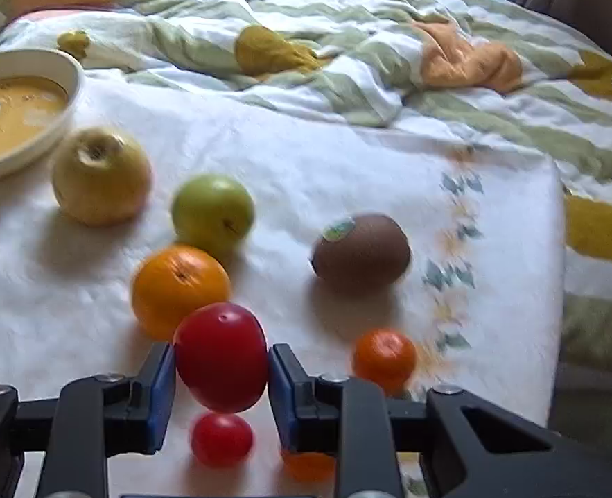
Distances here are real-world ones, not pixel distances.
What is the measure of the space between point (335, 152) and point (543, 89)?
2.073 feet

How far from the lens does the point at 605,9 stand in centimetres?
110.5

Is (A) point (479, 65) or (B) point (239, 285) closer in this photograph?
(B) point (239, 285)

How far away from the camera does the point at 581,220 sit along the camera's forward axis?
0.541m

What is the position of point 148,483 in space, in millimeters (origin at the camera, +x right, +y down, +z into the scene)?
(-77, 123, 239)

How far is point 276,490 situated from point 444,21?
919mm

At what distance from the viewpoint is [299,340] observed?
0.304 meters

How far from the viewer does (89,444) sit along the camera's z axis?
70 mm

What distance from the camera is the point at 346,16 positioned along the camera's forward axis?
95.6 centimetres

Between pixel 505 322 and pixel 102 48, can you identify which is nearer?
pixel 505 322

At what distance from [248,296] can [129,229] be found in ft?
0.321

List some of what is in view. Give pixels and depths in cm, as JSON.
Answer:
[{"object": "kiwi", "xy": [361, 251], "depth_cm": 30.7}, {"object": "small red tomato", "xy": [221, 440], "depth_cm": 23.9}, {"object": "yellow apple", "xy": [101, 178], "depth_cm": 31.1}, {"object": "small green apple", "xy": [212, 214], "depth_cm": 31.0}]

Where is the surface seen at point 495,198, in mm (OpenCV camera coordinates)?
(152, -39, 393)

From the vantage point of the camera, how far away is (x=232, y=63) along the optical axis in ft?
2.573

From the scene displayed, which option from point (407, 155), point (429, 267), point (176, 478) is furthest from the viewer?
point (407, 155)

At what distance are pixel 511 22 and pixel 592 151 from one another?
1.500 feet

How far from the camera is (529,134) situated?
2.515 feet

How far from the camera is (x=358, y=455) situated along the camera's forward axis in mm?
74
